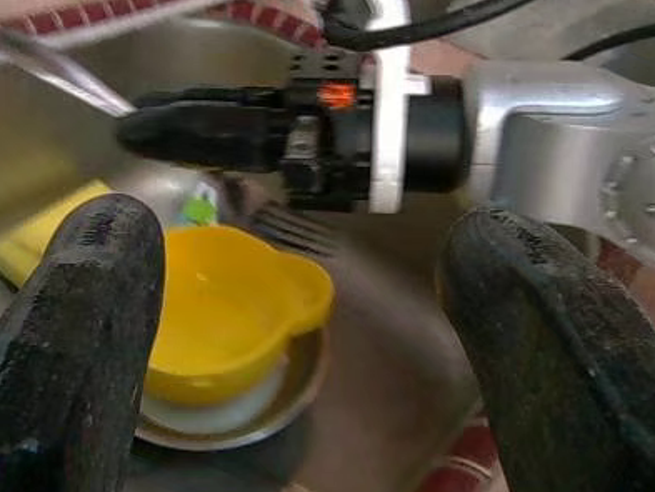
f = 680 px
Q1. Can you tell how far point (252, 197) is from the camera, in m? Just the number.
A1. 0.510

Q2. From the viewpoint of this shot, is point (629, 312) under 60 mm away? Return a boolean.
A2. False

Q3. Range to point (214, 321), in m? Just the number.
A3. 0.372

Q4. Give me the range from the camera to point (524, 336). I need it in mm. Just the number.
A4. 84

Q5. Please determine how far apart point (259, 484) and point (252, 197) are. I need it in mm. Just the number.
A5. 223

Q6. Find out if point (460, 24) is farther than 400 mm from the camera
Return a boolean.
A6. False

